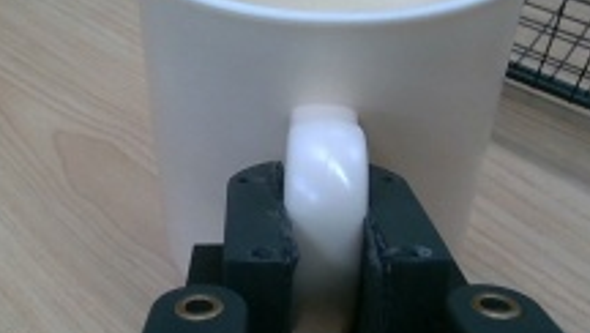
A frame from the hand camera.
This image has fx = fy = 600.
Question: quick check: the spot at (558, 244) or the spot at (118, 110) closer to cam?
Answer: spot at (558, 244)

Question: the depth at the spot at (329, 96), in centimetres?
Answer: 9.5

Question: Camera-to-spot at (116, 143) range, in centimetres?
Answer: 21.9

Question: Find the distance between the spot at (252, 189) and the camera. Answer in centimetres.
Answer: 9.0

Question: Estimate how far the spot at (118, 110) lies from the spot at (252, 189) in the physical scene. Answer in centimetres.
Answer: 15.5

Question: I want to know how far the spot at (249, 181) is from the camera. Answer in centimetres.
Answer: 9.3

Question: How far does the spot at (331, 96) lie from the point of view of this shot, in centimetres?
Answer: 9.5

Question: Distance from the spot at (249, 181) to the spot at (331, 96), in centimetres?
Answer: 1.9

